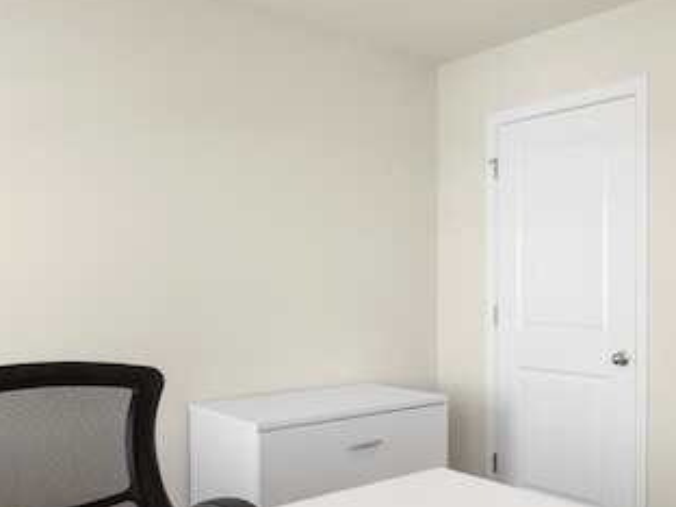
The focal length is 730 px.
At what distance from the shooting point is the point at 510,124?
342 centimetres

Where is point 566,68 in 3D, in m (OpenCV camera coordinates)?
(1.01, -0.82, 3.15)

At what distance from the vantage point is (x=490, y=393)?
11.4 ft

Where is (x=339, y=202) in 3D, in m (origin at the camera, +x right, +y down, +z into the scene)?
(0.02, -0.23, 3.47)

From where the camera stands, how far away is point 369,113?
360 centimetres

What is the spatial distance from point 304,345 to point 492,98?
1.49 metres

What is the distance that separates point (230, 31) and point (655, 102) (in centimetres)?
175

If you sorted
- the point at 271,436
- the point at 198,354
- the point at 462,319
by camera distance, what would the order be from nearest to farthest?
the point at 271,436
the point at 198,354
the point at 462,319

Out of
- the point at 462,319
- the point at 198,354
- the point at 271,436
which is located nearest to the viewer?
the point at 271,436

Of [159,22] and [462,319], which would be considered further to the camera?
[462,319]

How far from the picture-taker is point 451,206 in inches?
148

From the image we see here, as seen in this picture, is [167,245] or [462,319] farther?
[462,319]

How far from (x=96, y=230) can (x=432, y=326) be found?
1.68 m

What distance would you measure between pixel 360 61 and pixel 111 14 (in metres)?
1.12

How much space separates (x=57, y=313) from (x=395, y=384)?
5.14 feet

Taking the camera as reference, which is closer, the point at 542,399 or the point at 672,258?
the point at 672,258

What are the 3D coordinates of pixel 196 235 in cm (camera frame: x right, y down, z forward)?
(-54, -7, 307)

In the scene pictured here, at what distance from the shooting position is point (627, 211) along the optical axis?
9.35 feet

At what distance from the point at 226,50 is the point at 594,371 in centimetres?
203

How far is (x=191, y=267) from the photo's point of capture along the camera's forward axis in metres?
3.05

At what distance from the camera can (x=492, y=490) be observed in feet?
5.49

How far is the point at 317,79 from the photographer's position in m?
3.43

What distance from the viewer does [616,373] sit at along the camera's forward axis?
2868 mm
